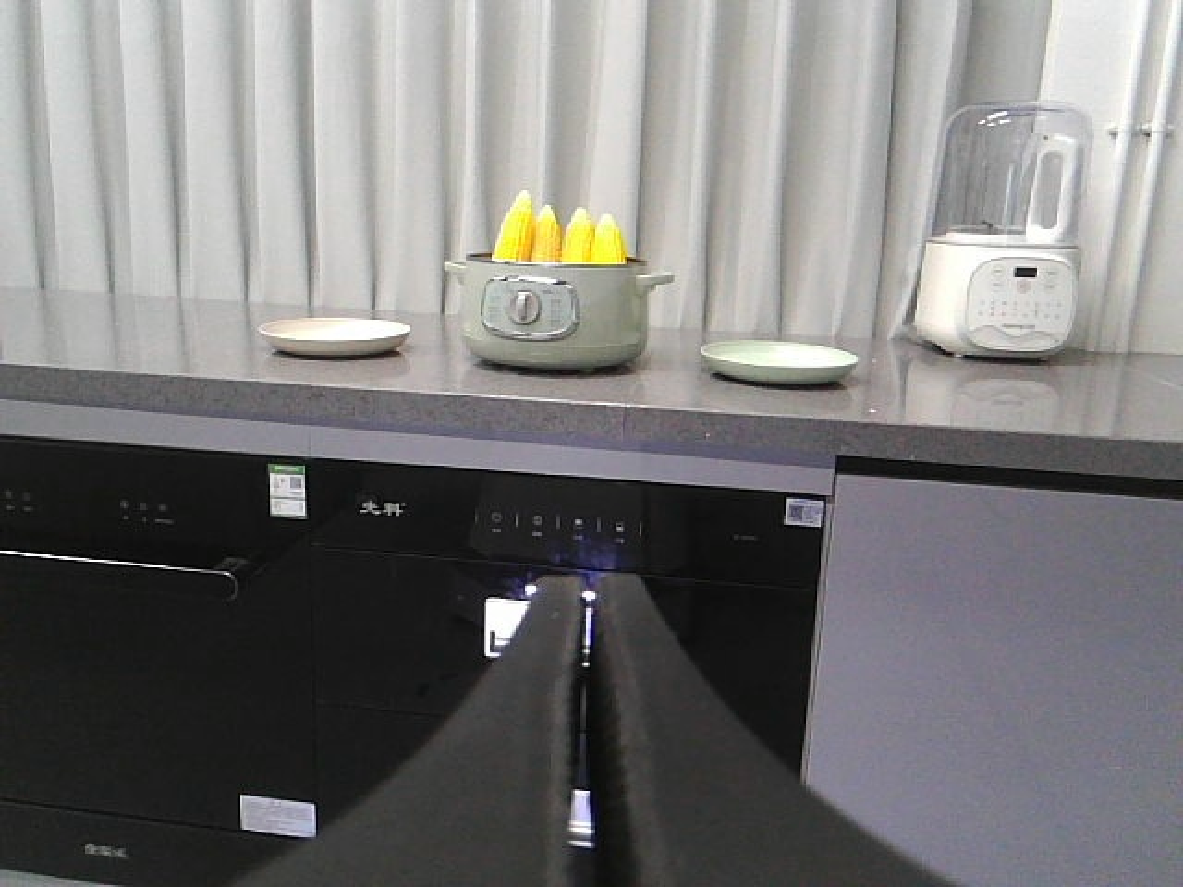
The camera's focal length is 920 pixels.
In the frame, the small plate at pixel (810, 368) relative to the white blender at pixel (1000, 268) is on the left.
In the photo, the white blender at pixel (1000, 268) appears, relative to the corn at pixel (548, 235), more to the right.
